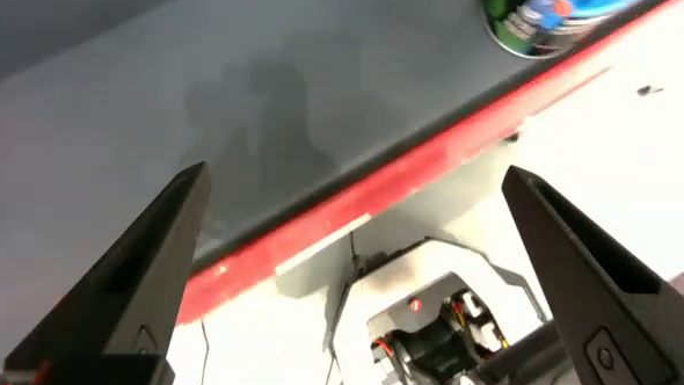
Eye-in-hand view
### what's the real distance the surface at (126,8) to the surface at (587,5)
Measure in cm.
24.9 centimeters

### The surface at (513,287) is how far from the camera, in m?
1.021 meters

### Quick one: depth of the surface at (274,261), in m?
0.234 meters

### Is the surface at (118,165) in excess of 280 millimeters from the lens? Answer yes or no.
no

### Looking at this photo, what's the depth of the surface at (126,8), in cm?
21.8 centimeters

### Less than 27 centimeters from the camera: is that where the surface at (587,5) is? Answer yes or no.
yes

